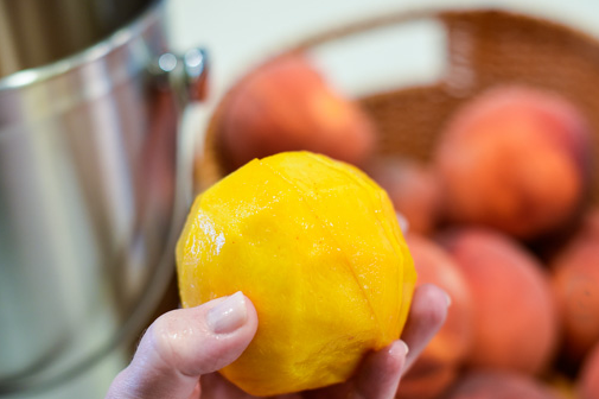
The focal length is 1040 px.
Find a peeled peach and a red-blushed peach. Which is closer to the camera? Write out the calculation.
Peeled peach: at (299, 268), depth ~ 29.0 cm
Red-blushed peach: at (448, 334), depth ~ 42.0 cm
Compare the depths: 29.0 < 42.0
Closer to the camera: peeled peach
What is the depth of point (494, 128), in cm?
51.7
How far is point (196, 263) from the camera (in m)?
0.30
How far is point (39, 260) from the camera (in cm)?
38.4
